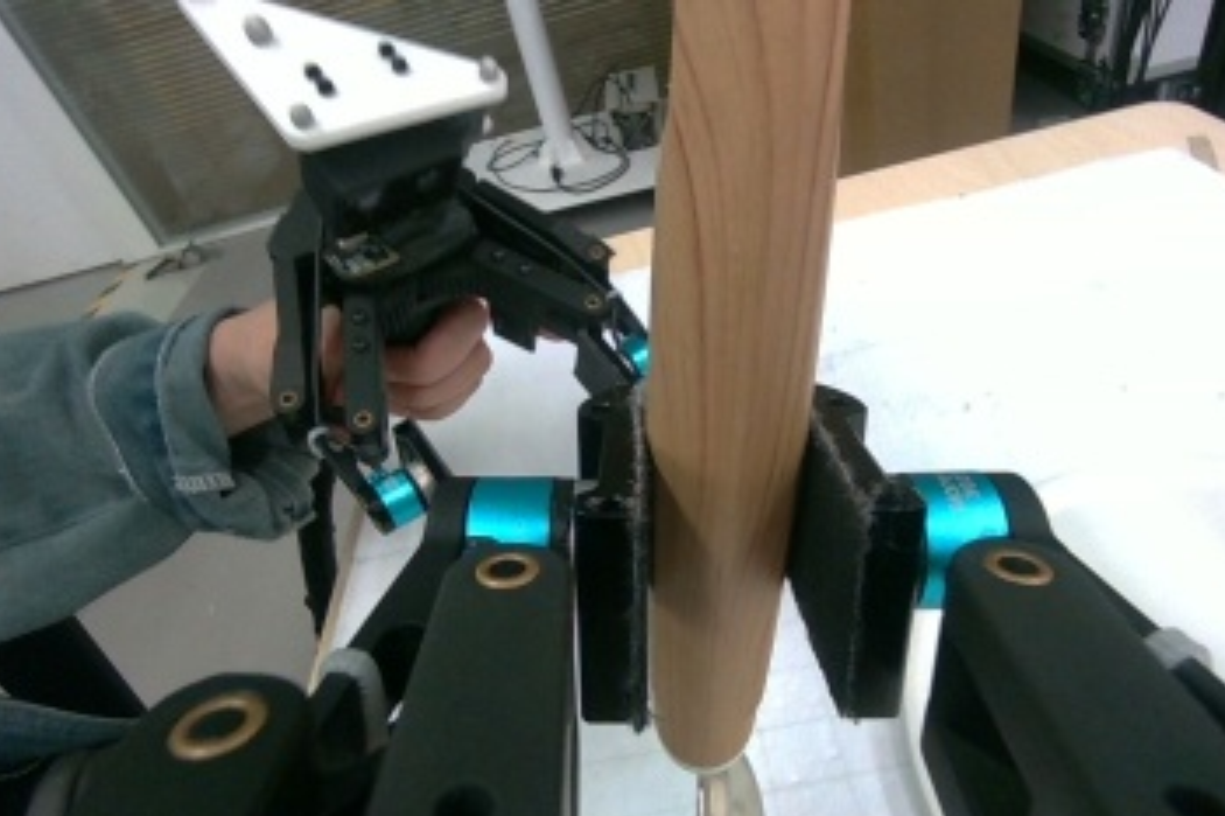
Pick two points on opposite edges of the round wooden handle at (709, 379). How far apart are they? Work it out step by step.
Real size ≈ 1.7 cm
Endpoints: (653, 375), (810, 388)
Apparent size = √((810 - 653)² + (388 - 375)²) = 158 px
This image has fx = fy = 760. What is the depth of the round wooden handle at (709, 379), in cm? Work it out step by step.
Depth = focal length · real size / apparent size = 760 · 1.7 / 158 = 8.2 cm
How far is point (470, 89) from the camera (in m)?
0.224
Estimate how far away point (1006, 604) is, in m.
0.064
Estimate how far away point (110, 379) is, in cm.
30.8
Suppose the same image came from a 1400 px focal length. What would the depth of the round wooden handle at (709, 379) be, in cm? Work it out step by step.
Depth = focal length · real size / apparent size = 1400 · 1.7 / 158 = 15.1 cm
